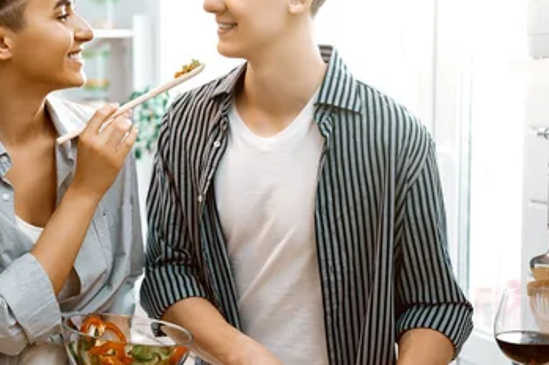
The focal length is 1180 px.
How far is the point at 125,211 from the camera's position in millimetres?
2116

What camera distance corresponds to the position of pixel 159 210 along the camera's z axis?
2159mm

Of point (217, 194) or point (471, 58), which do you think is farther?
point (471, 58)

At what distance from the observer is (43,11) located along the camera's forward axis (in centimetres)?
203

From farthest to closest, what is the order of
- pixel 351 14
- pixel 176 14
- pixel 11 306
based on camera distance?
pixel 176 14
pixel 351 14
pixel 11 306

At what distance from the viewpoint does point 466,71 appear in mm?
3076

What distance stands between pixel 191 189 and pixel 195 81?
7.11ft

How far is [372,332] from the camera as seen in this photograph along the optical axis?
6.75ft

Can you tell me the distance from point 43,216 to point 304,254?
1.54ft

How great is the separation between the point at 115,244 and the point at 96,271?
10 centimetres

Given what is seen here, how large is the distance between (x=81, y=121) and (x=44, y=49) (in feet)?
0.65

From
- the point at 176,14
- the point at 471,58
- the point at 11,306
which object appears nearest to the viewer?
the point at 11,306

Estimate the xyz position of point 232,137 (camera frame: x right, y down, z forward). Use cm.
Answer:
(-8, -8, 213)

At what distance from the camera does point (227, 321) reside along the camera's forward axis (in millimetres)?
2096

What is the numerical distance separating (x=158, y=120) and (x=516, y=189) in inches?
64.1

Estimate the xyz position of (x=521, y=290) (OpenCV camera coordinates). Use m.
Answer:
(0.47, 0.20, 2.25)

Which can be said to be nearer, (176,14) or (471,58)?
(471,58)

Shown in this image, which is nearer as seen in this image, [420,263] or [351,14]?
[420,263]

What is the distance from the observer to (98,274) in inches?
80.2

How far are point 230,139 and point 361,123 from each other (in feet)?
0.78

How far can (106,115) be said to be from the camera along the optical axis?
2.03 metres

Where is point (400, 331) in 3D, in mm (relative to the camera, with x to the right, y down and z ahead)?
(219, 260, 2062)

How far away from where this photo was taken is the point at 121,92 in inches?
182
